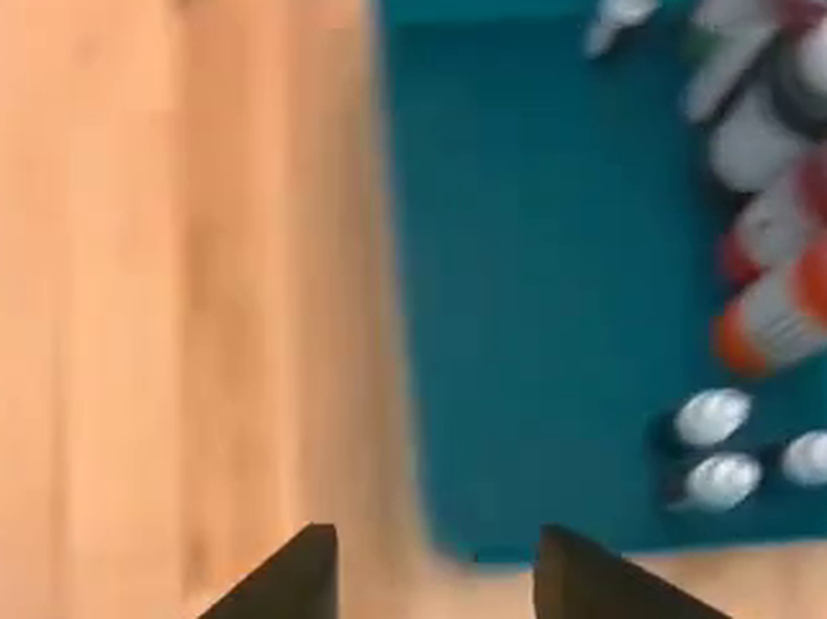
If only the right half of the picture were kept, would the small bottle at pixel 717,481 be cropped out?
no

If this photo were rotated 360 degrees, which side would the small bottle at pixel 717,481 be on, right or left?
right

